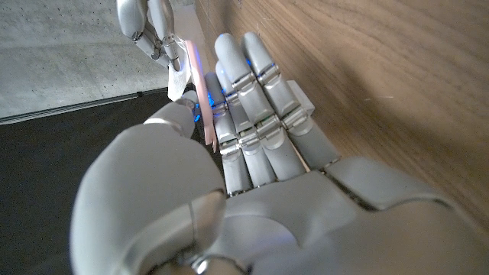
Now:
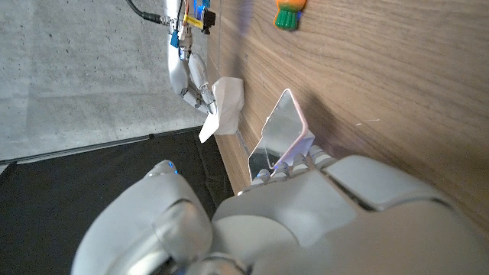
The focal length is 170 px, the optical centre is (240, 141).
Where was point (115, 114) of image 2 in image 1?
[96, 70]
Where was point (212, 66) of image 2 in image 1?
[201, 11]
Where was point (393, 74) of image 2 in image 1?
[424, 39]
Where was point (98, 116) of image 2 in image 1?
[77, 71]
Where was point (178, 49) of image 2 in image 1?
out of view
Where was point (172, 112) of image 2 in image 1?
[159, 67]
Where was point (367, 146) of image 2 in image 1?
[372, 125]
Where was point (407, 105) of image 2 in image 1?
[433, 82]
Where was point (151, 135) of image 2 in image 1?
[139, 93]
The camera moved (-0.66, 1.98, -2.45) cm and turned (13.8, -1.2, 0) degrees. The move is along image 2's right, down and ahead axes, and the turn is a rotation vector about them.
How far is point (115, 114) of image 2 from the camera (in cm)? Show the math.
Match in image 1: (96, 70)
Lens distortion: small, but non-square pixels can throw off triangulation
Estimated depth ~ 86.0 cm
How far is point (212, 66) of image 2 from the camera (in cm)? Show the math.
Match in image 1: (201, 11)
Lens distortion: small, but non-square pixels can throw off triangulation
Estimated depth ~ 77.2 cm
